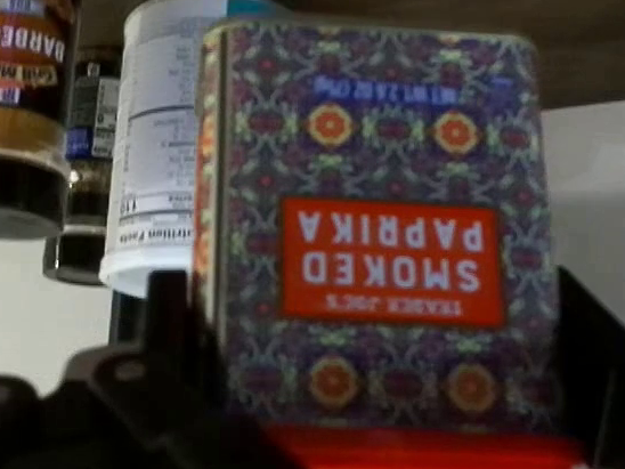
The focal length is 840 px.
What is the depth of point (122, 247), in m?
0.394
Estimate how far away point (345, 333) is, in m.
0.129
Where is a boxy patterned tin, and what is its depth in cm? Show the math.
Pixel: (378, 280)
Endpoints: (373, 426), (387, 28)
Size in pixels = √((387 - 373)² + (426 - 28)²) = 398 px
Real size ≈ 6.7 cm
Depth = focal length × real size / size in pixels = 840 × 6.7 / 398 = 14.1 cm
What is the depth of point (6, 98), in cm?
33.4
